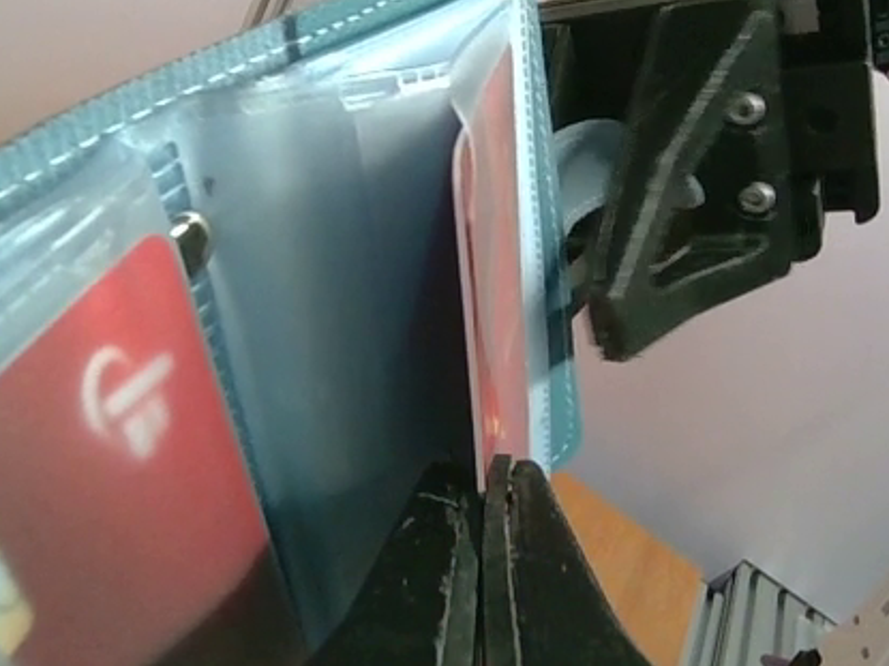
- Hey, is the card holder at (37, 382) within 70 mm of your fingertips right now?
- Yes
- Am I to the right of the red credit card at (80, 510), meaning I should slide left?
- Yes
